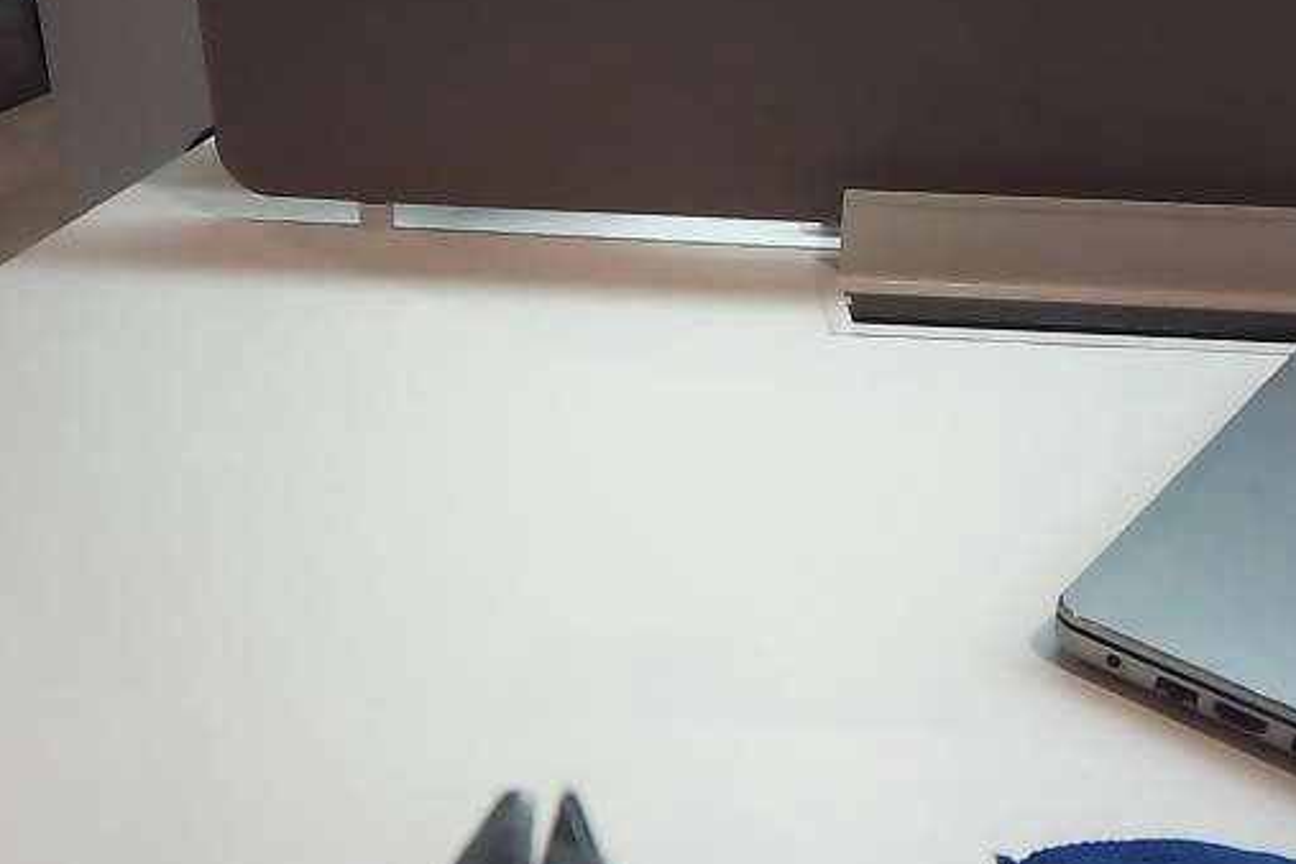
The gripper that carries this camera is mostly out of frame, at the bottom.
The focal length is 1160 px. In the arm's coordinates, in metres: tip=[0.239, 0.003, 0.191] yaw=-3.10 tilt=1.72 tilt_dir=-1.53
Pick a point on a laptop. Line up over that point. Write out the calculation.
Laptop: pixel (1271, 599)
Spot straight below the gripper: below the picture
Gap right in the picture ≈ 0.224 m
Gap up in the picture ≈ 0.274 m
Picture right, in the arm's axes = (cos(yaw), sin(yaw)) = (cos(-3.10), sin(-3.10)) = (-0.999, -0.042)
Picture up, in the arm's axes = (-sin(yaw), cos(yaw)) = (0.042, -0.999)
Move = gap right × picture right + gap up × picture up = 0.224 × (-0.999, -0.042) + 0.274 × (0.042, -0.999) = (-0.212, -0.283) m
Goal = tip + move = (0.239, 0.003) + (-0.212, -0.283) = (0.027, -0.280) m
Length of the move = √((-0.212)² + (-0.283)²) = 0.354 m
Lined up before the move (within 0.02 m)? 0.354 ≥ 0.02, so no
